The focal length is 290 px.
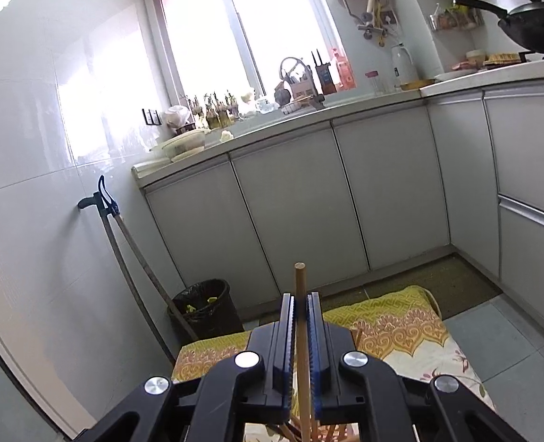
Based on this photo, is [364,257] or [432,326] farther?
[364,257]

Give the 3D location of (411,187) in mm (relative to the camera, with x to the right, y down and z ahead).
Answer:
(563, -139, 1081)

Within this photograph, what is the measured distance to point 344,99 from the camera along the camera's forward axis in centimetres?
148.5

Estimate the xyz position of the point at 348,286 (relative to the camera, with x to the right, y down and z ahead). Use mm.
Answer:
(333, 286, 1224)

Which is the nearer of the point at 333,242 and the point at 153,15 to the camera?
the point at 333,242

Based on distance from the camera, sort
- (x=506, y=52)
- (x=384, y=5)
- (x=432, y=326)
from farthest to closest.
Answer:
1. (x=384, y=5)
2. (x=506, y=52)
3. (x=432, y=326)

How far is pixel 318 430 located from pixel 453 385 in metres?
0.33

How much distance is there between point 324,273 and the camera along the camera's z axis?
1.21m

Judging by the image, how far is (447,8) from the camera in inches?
36.86

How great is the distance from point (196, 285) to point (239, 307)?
0.23 m

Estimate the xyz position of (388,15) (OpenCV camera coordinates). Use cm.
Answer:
(64.4, -122.7, 129.6)

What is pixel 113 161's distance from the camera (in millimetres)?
981

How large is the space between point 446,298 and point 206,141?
128.4cm

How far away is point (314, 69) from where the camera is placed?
1483 mm

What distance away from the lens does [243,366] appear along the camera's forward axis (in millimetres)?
74

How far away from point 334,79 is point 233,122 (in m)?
0.63

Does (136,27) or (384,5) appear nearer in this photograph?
(384,5)

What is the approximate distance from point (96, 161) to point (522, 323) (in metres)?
1.55

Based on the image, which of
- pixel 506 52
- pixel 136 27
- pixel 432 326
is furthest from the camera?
pixel 136 27

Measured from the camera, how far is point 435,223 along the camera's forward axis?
112.2 cm

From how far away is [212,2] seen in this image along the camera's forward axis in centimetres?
150.2

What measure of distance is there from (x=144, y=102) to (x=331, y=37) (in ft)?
3.69

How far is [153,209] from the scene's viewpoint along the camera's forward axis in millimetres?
1161
